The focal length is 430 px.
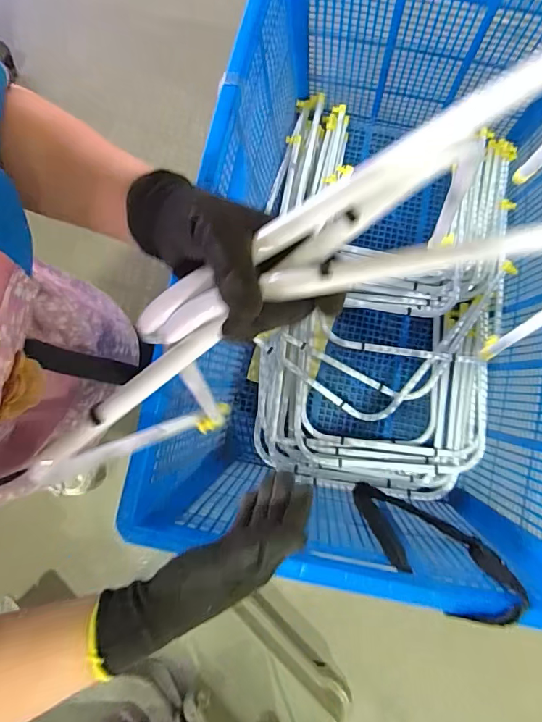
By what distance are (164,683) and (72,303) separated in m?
0.989

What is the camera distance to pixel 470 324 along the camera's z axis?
1049 mm

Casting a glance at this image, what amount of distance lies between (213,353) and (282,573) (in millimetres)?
451

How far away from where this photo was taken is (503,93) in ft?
0.720

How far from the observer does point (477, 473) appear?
1043 mm

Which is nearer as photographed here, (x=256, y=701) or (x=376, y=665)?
(x=256, y=701)

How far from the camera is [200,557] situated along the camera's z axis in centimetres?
34.4

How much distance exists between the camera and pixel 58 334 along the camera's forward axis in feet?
2.042

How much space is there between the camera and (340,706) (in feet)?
3.980

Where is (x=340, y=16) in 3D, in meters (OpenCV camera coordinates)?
(0.150, -0.753, 0.854)

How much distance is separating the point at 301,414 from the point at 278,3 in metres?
0.893

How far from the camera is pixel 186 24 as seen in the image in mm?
1449

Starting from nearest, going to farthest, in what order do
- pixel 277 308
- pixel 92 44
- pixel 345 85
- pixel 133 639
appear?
pixel 277 308, pixel 133 639, pixel 345 85, pixel 92 44

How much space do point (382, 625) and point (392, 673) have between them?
129 mm

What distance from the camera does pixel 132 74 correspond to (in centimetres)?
162.1

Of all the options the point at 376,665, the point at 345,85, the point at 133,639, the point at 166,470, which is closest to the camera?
the point at 133,639

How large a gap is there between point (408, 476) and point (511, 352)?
38.9cm

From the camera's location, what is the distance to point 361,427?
116.0 cm

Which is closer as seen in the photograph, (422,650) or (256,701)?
(256,701)

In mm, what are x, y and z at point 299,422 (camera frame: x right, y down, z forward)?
(79, 148, 1121)

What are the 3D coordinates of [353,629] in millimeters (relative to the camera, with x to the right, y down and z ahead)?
(286, 874, 1525)

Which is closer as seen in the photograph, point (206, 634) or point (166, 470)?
point (166, 470)

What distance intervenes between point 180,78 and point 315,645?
1.931m
